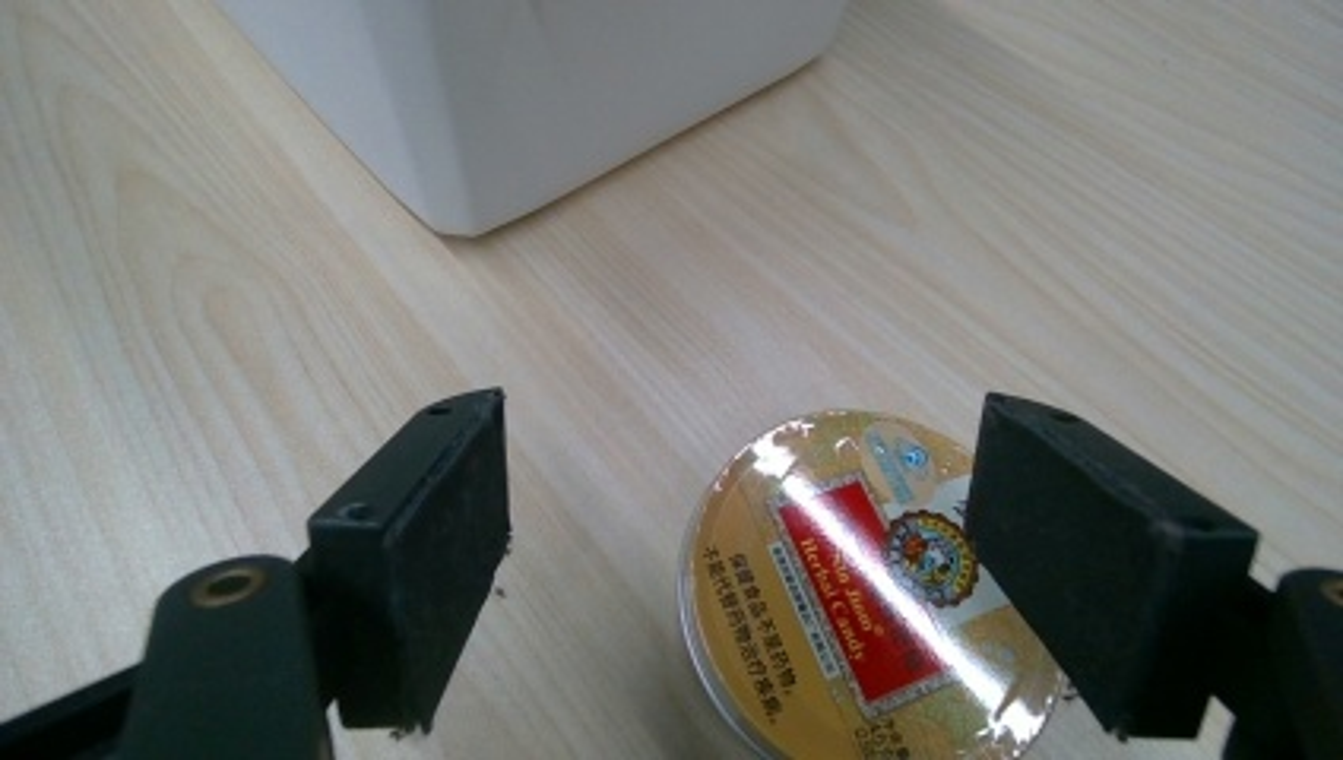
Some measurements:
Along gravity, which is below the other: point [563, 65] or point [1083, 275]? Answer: Point [1083, 275].
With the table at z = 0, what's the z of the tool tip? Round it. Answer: 5 centimeters.
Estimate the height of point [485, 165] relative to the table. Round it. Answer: 3 centimeters.
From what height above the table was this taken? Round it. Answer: 15 centimeters.
